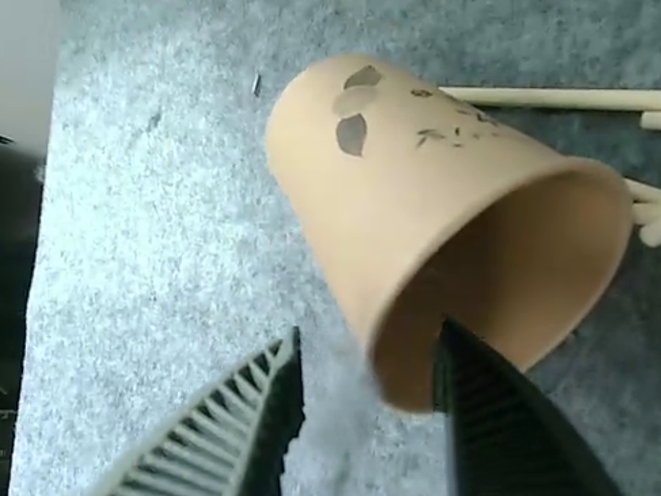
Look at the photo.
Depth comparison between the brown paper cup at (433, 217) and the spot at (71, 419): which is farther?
The spot at (71, 419) is the farther one.
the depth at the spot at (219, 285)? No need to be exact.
It's 257 mm away.
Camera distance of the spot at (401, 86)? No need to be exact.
164 mm or so.
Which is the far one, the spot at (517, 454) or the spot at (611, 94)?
The spot at (611, 94) is more distant.
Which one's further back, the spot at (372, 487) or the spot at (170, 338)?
I'd go with the spot at (170, 338).
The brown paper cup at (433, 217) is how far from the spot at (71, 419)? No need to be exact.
They're about 250 mm apart.
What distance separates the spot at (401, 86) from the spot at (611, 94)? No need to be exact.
I'd say 61 mm.
